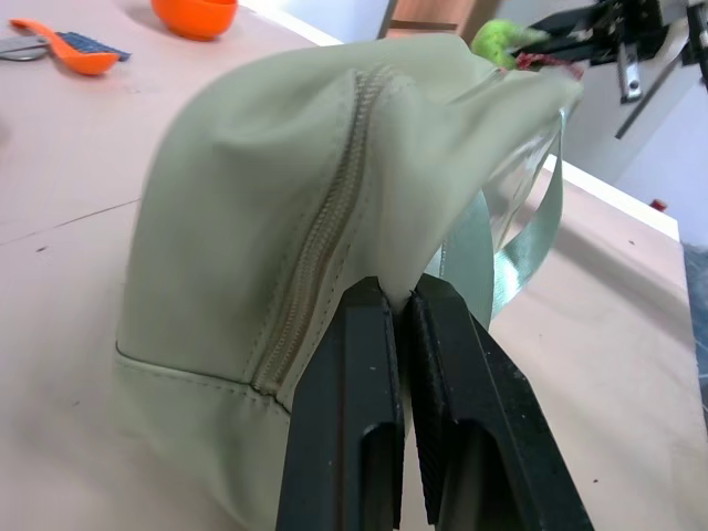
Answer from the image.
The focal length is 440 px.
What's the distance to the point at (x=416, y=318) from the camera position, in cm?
Approx. 8 cm.

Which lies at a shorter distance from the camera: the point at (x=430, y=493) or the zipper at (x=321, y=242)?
The point at (x=430, y=493).

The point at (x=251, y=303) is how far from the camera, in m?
Approx. 0.11 m.

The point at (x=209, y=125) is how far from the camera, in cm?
Approx. 11 cm.

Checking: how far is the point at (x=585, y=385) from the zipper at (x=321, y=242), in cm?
Approx. 25 cm.

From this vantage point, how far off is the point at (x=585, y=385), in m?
Approx. 0.28 m.

